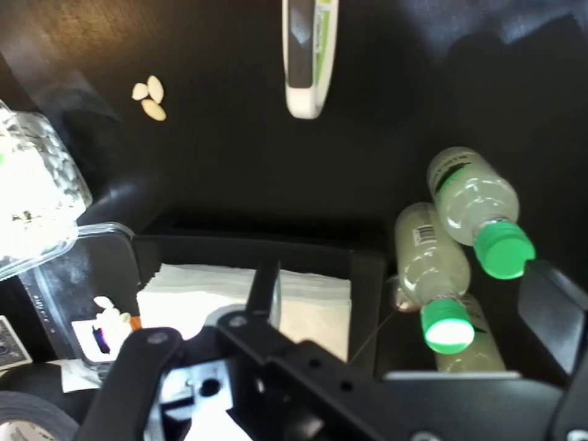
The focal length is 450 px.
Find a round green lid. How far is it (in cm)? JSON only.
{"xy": [502, 244], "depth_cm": 21.7}
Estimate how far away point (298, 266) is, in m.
0.377
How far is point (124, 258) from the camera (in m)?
0.440
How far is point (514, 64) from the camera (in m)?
0.338
